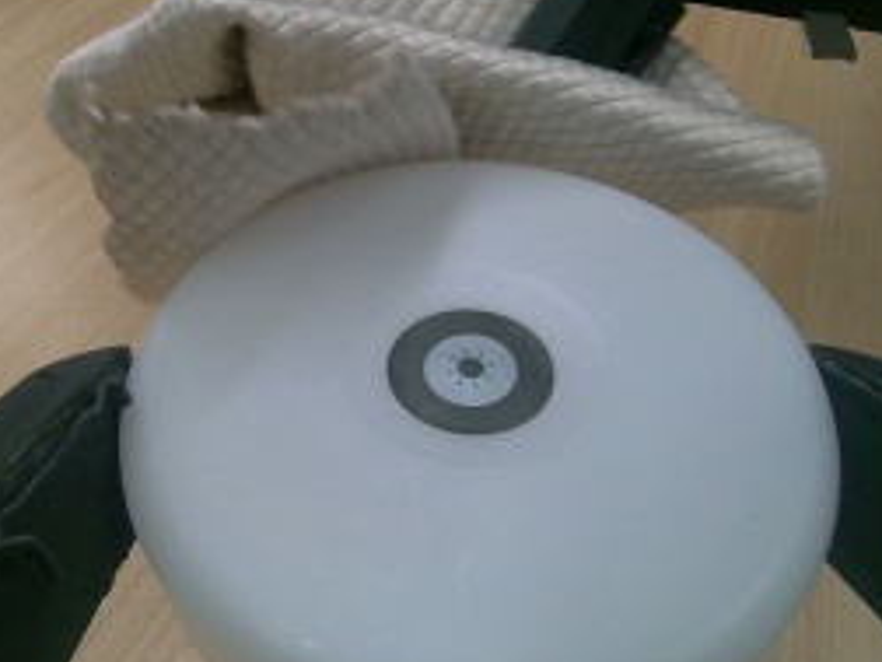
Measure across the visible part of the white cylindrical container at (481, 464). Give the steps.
True span ≈ 6.9 cm
Edge pixels: (124, 460), (834, 460)
Span in pixels = 834 - 124 = 710 px
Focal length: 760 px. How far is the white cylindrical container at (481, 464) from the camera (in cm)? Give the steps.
Depth = focal length · true span / span in pixels = 760 · 6.9 / 710 = 7.4 cm
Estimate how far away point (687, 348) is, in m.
0.08
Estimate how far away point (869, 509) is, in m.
0.08
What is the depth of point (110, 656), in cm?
18.6
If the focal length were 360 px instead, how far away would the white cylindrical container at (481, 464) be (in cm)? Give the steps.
Depth = focal length · true span / span in pixels = 360 · 6.9 / 710 = 3.5 cm
